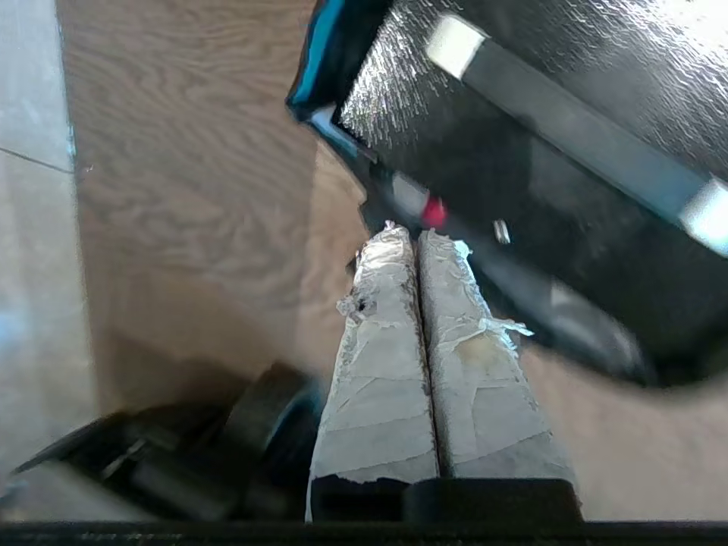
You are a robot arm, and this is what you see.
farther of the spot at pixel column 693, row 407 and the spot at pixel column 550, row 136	The spot at pixel column 693, row 407.
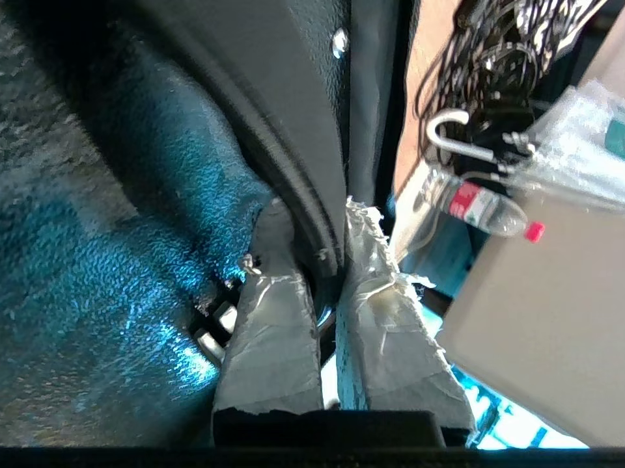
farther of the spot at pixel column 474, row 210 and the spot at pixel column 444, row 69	The spot at pixel column 474, row 210.
